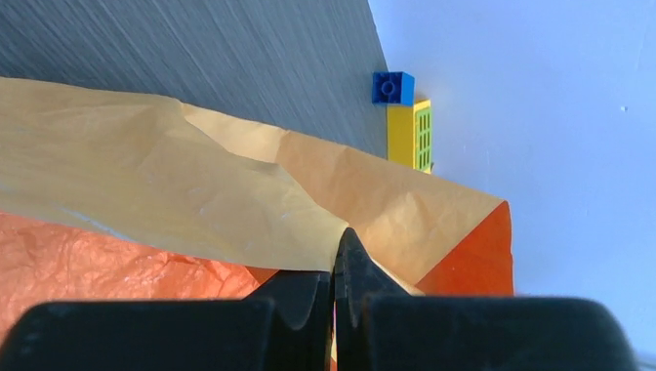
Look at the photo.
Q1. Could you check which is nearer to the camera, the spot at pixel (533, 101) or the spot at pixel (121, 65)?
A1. spot at pixel (121, 65)

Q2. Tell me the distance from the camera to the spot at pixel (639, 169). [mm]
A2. 468

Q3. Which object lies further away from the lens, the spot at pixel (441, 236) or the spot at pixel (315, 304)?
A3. spot at pixel (441, 236)

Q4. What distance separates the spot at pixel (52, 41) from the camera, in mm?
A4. 167

